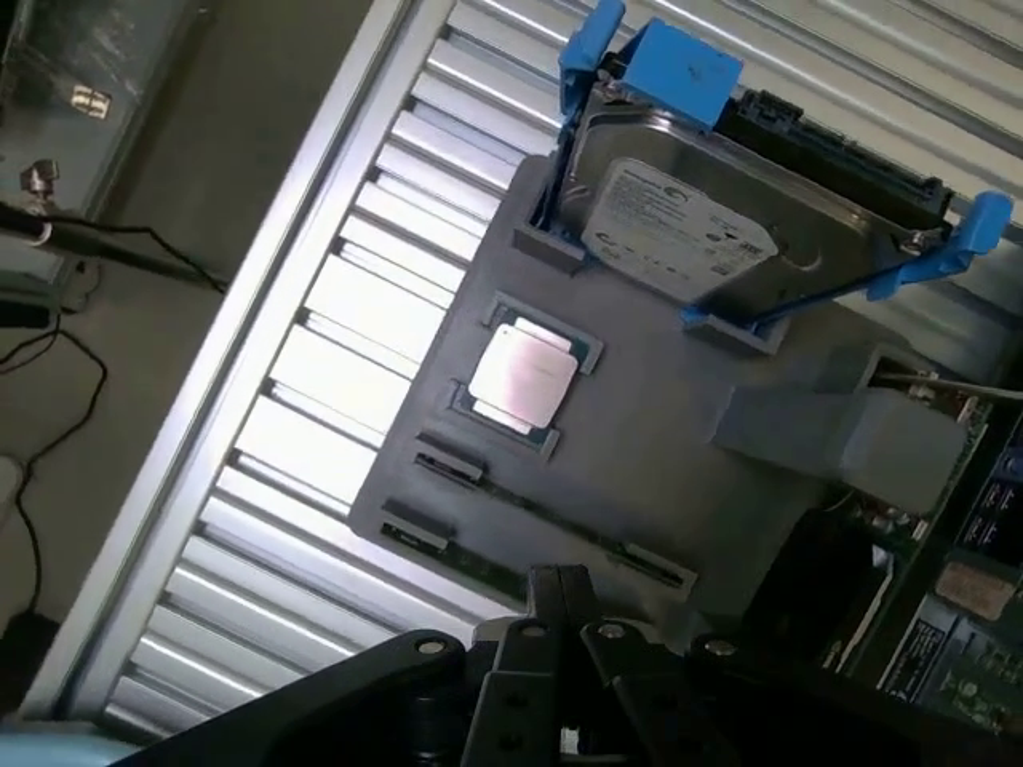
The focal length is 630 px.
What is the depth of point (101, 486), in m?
1.15
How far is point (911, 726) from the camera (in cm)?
7.9
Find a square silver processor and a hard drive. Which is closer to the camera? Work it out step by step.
Square silver processor: at (528, 366), depth ≈ 29.5 cm
Hard drive: at (761, 211), depth ≈ 18.1 cm
Depths: 18.1 < 29.5
Closer to the camera: hard drive
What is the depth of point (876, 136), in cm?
31.8
